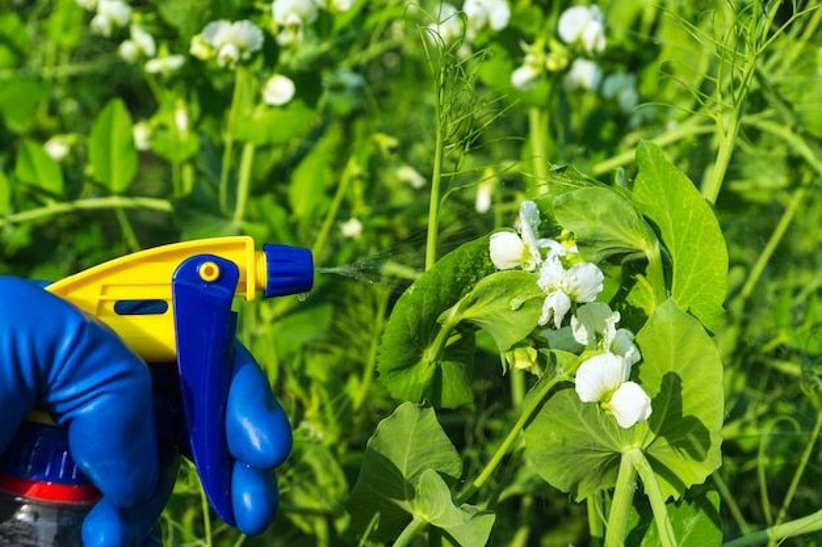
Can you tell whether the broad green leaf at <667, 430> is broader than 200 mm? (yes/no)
no
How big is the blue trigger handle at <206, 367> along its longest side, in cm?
Somewhere around 9.2 cm.
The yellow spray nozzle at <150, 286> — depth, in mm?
About 602 mm from the camera.
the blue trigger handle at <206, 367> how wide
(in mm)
Something like 18 mm.
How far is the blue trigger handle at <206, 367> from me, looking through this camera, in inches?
Around 23.6 in.
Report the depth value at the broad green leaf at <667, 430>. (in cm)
The broad green leaf at <667, 430> sits about 63.5 cm away.
